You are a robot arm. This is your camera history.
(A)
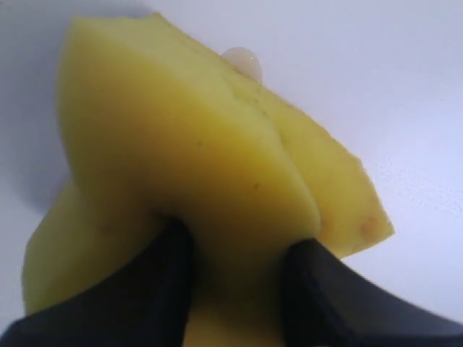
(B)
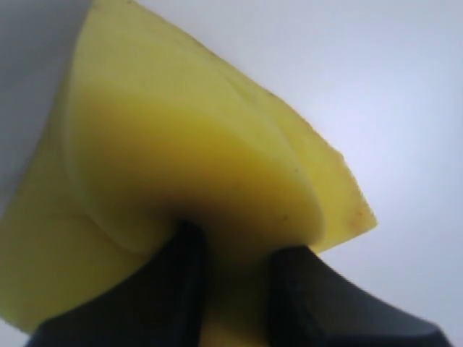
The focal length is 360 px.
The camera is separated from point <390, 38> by 134 mm.
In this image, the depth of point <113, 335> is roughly 51 mm.
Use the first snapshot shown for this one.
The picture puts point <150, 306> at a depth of 63 mm.
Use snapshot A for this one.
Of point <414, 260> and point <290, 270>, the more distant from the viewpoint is point <414, 260>.
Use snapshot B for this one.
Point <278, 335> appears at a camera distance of 98 mm.
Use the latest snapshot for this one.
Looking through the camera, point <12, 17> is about 116 mm away.
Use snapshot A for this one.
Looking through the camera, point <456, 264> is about 172 mm away.
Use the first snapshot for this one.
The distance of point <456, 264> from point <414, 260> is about 20 mm.
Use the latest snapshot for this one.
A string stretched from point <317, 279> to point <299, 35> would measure 89 mm.
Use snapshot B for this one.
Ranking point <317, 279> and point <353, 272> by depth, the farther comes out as point <353, 272>.
